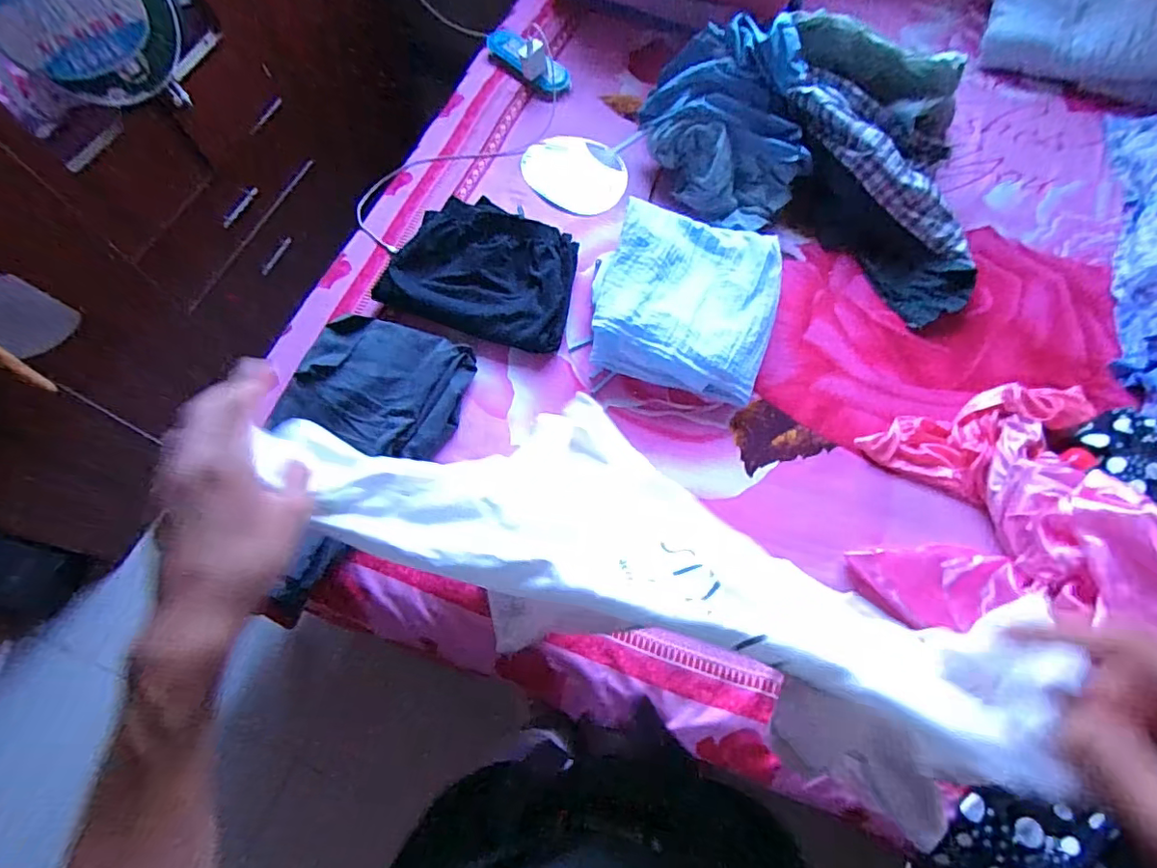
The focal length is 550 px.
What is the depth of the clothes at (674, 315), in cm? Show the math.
Edge pixels: (593, 280), (772, 330)
True size: about 31.3 cm
Size in pixels = sqrt((772 - 593)^2 + (330 - 280)^2) = 186 px
Depth = focal length * true size / size in pixels = 550 * 31.3 / 186 = 92.6 cm
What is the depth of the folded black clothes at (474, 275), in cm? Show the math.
Edge pixels: (390, 256), (567, 317)
True size: about 33.2 cm
Size in pixels = sqrt((567 - 390)^2 + (317 - 256)^2) = 187 px
Depth = focal length * true size / size in pixels = 550 * 33.2 / 187 = 97.6 cm
